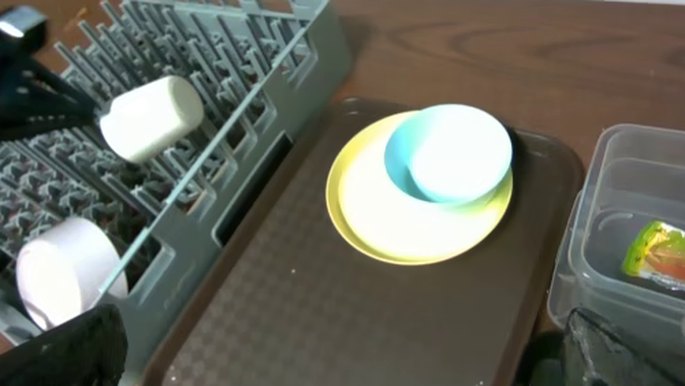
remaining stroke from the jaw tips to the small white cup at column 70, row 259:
25.8 cm
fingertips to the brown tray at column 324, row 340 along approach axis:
23.2 cm
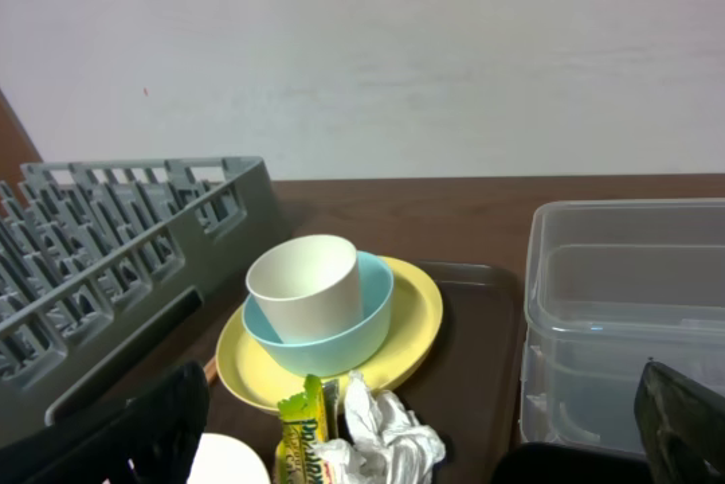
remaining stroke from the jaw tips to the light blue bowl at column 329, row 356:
17.1 cm
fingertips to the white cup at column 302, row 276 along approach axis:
20.9 cm
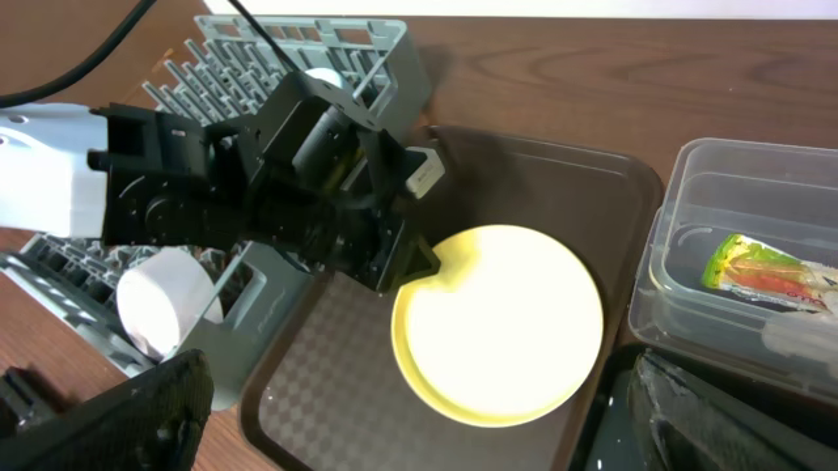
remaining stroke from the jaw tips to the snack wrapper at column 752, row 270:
21.4 cm
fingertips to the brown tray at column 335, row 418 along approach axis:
21.2 cm
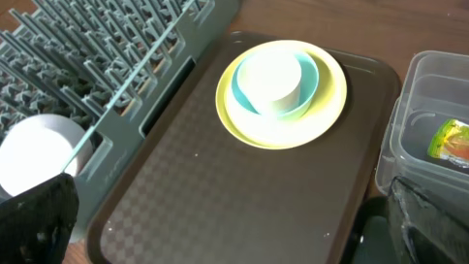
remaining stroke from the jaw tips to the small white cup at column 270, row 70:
28.3 cm
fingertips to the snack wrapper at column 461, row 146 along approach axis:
20.9 cm
